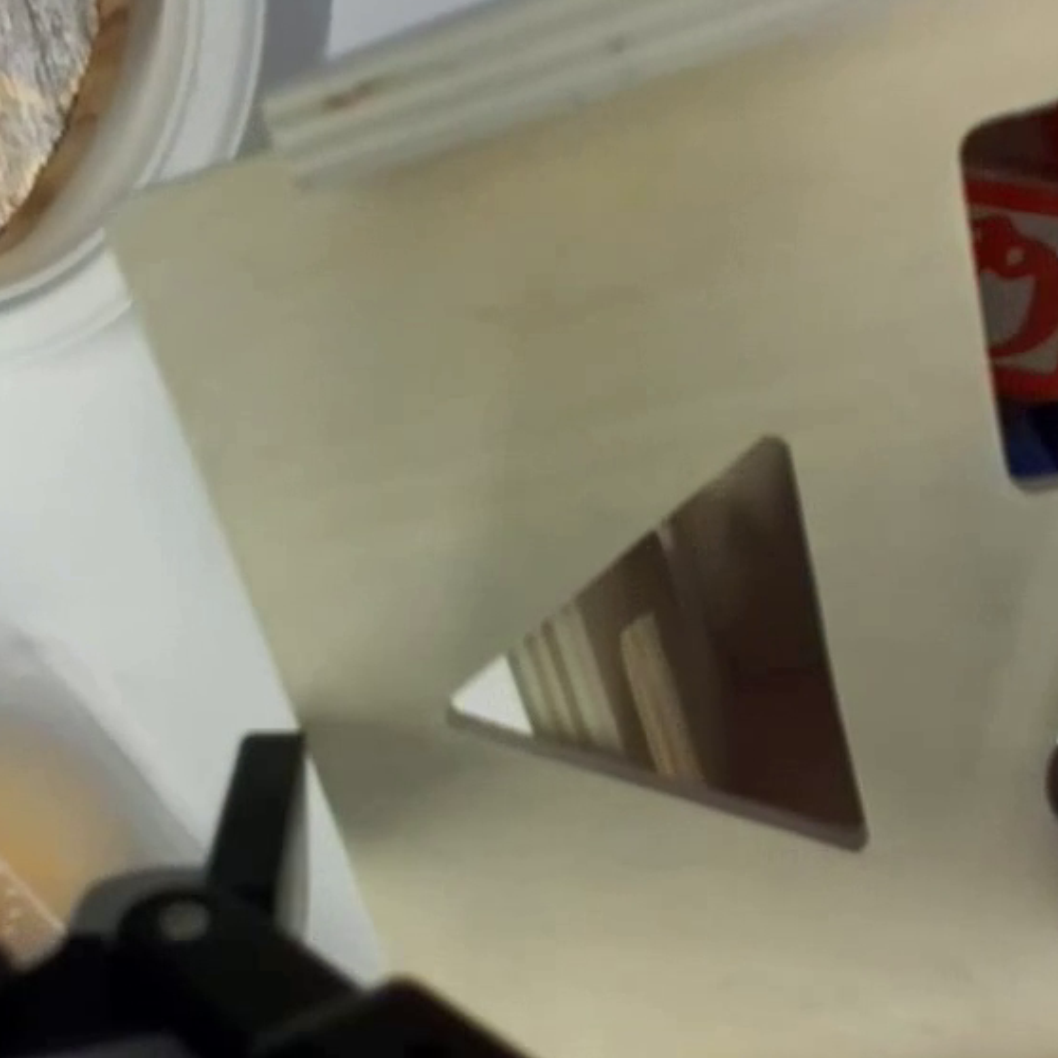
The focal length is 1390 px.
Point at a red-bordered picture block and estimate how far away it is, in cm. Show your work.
Location: (1049, 230)
Opposite edges: (1019, 399), (1055, 182)
Span in the image = sqrt((1055 - 1019)**2 + (399 - 182)**2) = 220 px
Physical span ~ 3.3 cm
Depth = focal length * physical span / span in the image = 1390 * 3.3 / 220 = 20.9 cm
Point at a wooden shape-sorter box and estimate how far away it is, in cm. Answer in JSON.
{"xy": [492, 334], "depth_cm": 13.9}
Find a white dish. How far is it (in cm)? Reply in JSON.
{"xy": [230, 18], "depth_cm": 24.0}
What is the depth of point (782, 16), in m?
0.11
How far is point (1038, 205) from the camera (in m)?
0.21
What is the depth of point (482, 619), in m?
0.15
